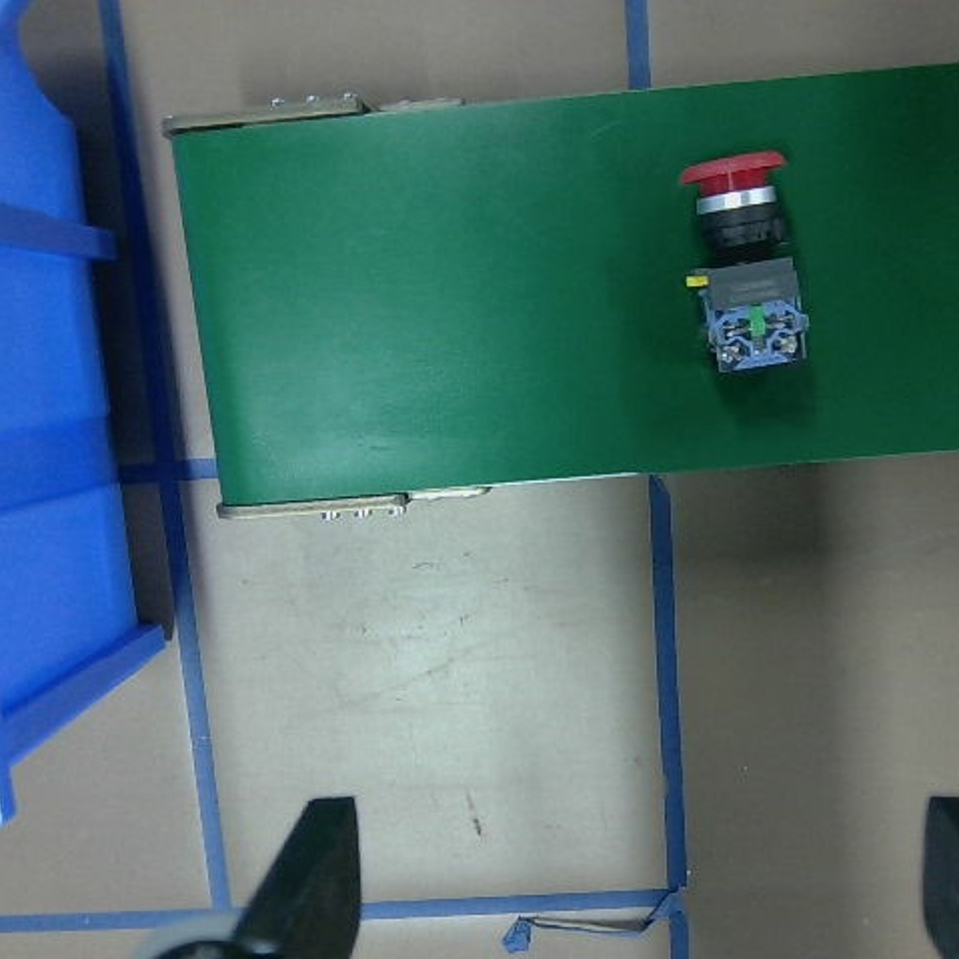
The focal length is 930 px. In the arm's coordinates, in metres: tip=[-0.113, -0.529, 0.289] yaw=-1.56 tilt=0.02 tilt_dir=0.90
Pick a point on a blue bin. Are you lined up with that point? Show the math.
Blue bin: pixel (33, 579)
Where the gripper would land: (616, 537)
Error right in the picture ≈ -0.238 m
Error up in the picture ≈ 0.002 m
Picture right, in the arm's axes = (cos(yaw), sin(yaw)) = (cos(-1.56), sin(-1.56)) = (0.011, -1.000)
Picture up, in the arm's axes = (-sin(yaw), cos(yaw)) = (1.000, 0.011)
Move = error right × picture right + error up × picture up = -0.238 × (0.011, -1.000) + 0.002 × (1.000, 0.011) = (-0.001, 0.238) m
New position = tip + move = (-0.113, -0.529) + (-0.001, 0.238) = (-0.114, -0.291) m
Length of the move = √((-0.001)² + 0.238²) = 0.238 m
Lined up (within 0.02 m)? 0.238 ≥ 0.02, so no
